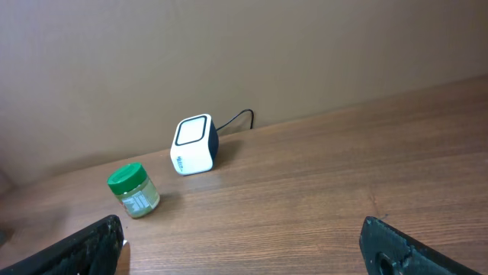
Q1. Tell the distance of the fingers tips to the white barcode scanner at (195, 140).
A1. 440 mm.

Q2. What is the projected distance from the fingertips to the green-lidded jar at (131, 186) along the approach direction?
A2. 281 mm.

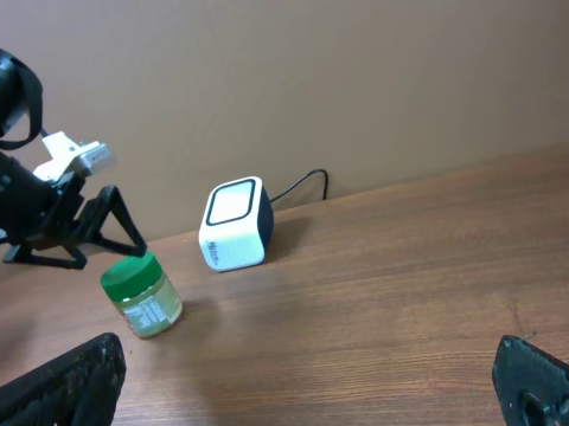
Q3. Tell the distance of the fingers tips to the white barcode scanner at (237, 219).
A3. 438 mm.

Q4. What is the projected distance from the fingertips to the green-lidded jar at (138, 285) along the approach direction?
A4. 282 mm.

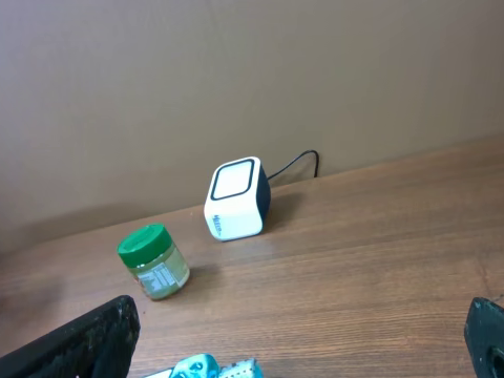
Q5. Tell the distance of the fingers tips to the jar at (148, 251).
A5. 385 mm.

